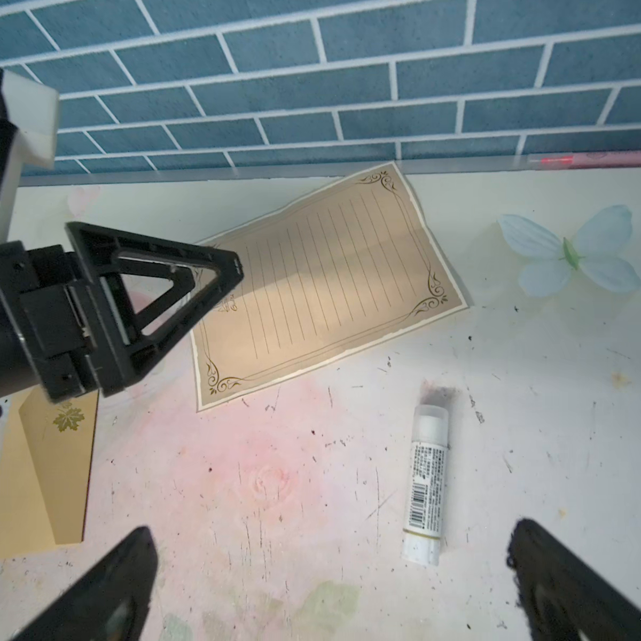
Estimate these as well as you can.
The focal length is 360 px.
**Question:** If a strip of tape covers one side edge of the picture far enough to hide the golden-tan envelope at (x=40, y=477) but not the red pen at (x=595, y=159), which edge is it on: right or left?
**Answer:** left

**Question:** Viewed upside down, would the red pen at (x=595, y=159) look higher in the photo than the golden-tan envelope at (x=40, y=477)?
**Answer:** no

**Question:** If the image were rotated 180 degrees in its own plane, which side of the white glue stick at (x=425, y=482) would the red pen at (x=595, y=159) be on, left or right?
**Answer:** left

**Question:** Sweeping your gaze from the left side of the picture, which of the golden-tan envelope at (x=40, y=477) or the white glue stick at (x=425, y=482) would you notice later?
**Answer:** the white glue stick

**Question:** Cutting away the image from the top down, is the white glue stick at (x=425, y=482) gone before the red pen at (x=595, y=159)?
**Answer:** no

